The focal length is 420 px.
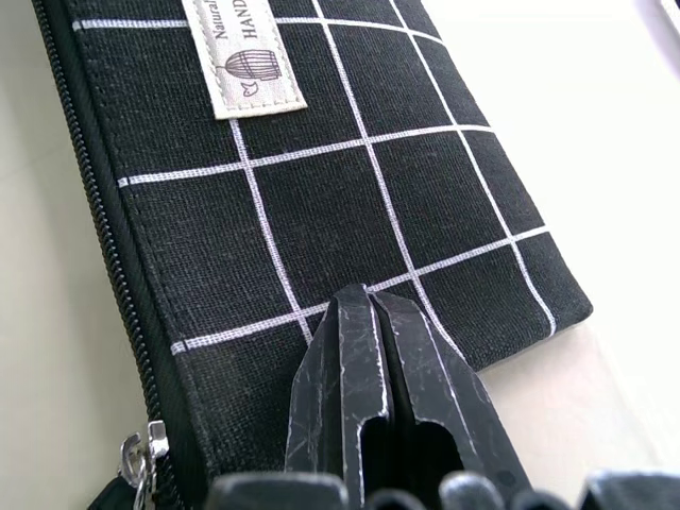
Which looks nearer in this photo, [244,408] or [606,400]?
[244,408]

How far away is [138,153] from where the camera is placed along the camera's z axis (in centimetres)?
9.6

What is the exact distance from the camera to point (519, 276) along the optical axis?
12.9 cm

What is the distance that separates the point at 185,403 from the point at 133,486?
0.099ft

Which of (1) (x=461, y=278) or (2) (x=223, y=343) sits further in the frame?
(1) (x=461, y=278)

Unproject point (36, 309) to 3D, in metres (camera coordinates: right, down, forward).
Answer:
(-0.073, 0.014, 0.102)

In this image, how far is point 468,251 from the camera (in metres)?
0.12

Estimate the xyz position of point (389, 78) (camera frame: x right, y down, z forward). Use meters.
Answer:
(0.017, -0.056, 0.134)

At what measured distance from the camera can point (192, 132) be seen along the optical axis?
10.3 centimetres

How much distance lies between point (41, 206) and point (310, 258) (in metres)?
0.07

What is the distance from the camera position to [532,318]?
0.417 feet

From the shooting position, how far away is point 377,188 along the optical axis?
4.66 inches

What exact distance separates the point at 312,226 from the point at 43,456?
0.08m

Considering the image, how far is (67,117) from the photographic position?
9.9 centimetres

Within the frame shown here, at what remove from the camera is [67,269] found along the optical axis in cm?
10.8

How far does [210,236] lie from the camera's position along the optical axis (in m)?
0.10

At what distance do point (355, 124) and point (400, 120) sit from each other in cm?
1.6

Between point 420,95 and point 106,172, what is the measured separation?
0.10 m

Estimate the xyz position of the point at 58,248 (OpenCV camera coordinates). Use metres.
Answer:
(-0.073, -0.002, 0.109)

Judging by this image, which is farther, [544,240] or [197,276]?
[544,240]

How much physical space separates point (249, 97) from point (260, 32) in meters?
0.02
